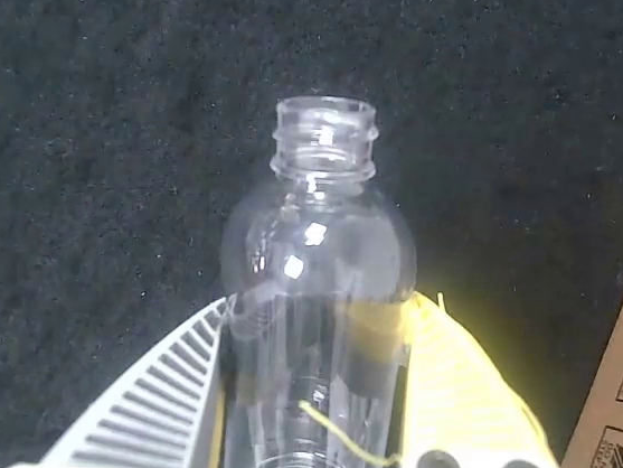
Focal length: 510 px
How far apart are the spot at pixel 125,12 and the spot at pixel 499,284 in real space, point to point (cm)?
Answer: That's roughly 17.1 centimetres.
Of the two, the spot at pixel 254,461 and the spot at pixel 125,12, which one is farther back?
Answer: The spot at pixel 125,12 is more distant.
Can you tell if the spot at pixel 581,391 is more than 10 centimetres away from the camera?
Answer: yes
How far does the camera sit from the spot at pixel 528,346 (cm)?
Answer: About 18.1 centimetres.
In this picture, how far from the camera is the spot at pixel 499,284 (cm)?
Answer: 18.4 centimetres from the camera.
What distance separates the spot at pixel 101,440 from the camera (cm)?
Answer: 8.3 centimetres from the camera.
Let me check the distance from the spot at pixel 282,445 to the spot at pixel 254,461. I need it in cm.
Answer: roughly 0.7 centimetres
